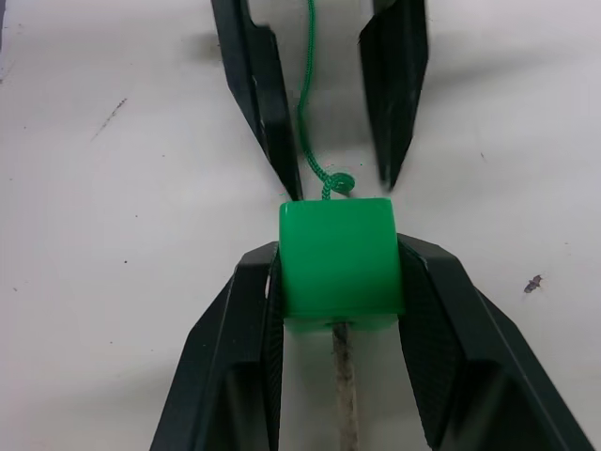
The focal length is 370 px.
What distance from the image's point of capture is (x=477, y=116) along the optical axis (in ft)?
0.42

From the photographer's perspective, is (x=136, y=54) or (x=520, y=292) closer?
(x=520, y=292)

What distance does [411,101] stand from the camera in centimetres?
10.8

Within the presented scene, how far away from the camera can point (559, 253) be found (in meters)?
0.11

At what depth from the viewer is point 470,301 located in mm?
65

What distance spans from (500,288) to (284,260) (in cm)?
6.6

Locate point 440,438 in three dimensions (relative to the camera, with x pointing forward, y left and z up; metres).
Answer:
(0.067, -0.026, -0.040)

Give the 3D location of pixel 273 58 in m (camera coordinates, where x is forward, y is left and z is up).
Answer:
(0.107, 0.008, 0.048)

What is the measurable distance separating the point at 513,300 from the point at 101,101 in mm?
156

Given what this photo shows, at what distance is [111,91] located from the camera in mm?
140

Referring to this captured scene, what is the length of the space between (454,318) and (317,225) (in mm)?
35

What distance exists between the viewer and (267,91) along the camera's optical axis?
107mm

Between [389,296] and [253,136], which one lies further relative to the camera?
[253,136]

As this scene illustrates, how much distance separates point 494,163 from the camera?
0.399 ft

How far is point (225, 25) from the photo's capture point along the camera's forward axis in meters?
0.11

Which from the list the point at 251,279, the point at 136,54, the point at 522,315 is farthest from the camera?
the point at 136,54

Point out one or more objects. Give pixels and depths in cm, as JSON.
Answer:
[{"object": "dark green block", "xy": [339, 263], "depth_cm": 8.2}]

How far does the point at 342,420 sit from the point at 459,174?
3.23 inches
